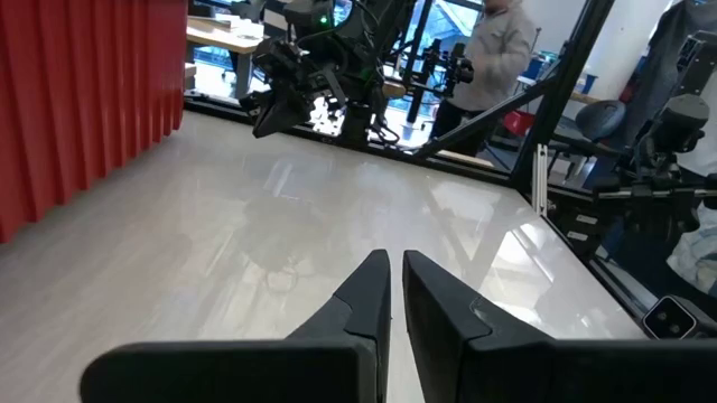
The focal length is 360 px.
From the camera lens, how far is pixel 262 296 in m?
0.32

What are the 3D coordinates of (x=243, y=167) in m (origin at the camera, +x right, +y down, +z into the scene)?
(-0.178, -0.057, 0.548)

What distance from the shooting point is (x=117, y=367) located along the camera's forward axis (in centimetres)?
3.6

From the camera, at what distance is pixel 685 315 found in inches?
14.58

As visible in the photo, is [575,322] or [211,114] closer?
[575,322]

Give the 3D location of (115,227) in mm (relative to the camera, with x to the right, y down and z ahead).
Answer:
(-239, 22, 350)

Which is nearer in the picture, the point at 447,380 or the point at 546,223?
the point at 447,380

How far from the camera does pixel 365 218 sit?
50.3 cm

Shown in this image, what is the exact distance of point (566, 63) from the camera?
635mm

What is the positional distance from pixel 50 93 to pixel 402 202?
0.44m

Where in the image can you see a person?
(501, 46)

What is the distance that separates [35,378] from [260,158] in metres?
0.42

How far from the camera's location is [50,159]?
29.2cm

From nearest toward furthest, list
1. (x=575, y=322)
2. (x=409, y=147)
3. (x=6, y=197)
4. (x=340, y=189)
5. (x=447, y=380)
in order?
(x=447, y=380), (x=6, y=197), (x=575, y=322), (x=340, y=189), (x=409, y=147)

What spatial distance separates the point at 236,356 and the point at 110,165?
0.44m

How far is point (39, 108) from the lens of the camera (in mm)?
267

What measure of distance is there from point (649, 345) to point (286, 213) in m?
0.44

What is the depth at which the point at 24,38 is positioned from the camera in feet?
0.79
